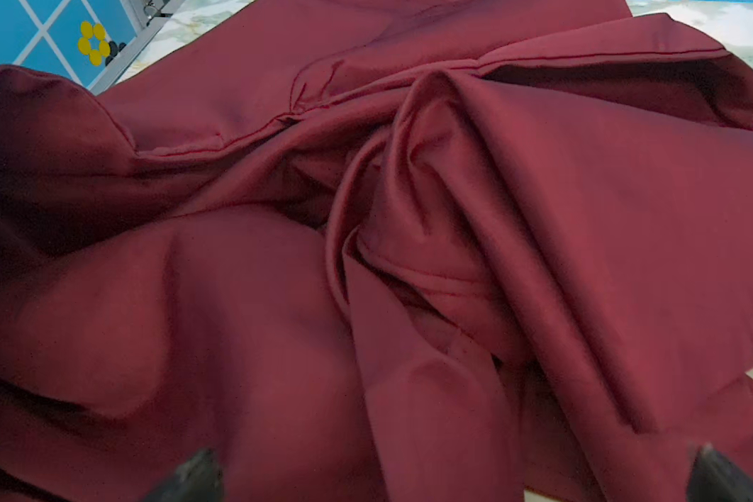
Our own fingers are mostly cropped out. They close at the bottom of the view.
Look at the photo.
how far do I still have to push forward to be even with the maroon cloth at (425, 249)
6.6 centimetres
